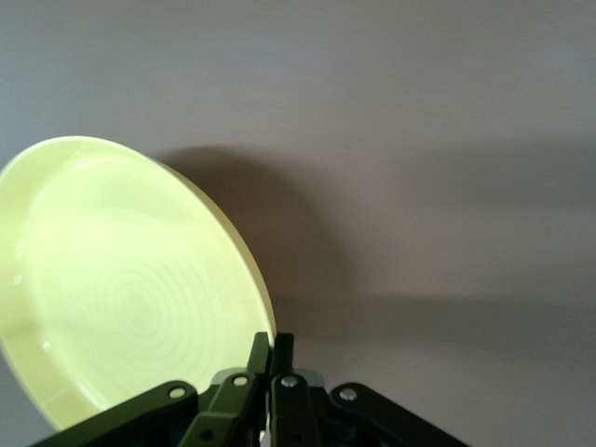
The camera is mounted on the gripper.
Depth estimate for the yellow plate @ 122,290, please. Reply in plain English.
=> It's 20.1 cm away.
what is distance between the spot at pixel 304,169 and the spot at pixel 162,264
Reply in plain English.
=> About 9.0 cm apart.
What's the depth to the spot at pixel 162,264? Reply in plain English.
=> Approximately 18.8 cm.
distance camera the spot at pixel 384,48
Reply in plain English.
=> I'd say 16.9 cm.
If I'm looking through this camera, how far away is the spot at pixel 365,147? Reply in plain English.
=> The depth is 18.4 cm.
The spot at pixel 119,406 vs the spot at pixel 457,230: is the first one nearer the camera?
=> Yes.
how far between the yellow plate @ 122,290 and the spot at pixel 119,406
Reply in plain English.
=> Straight line: 10.9 cm.
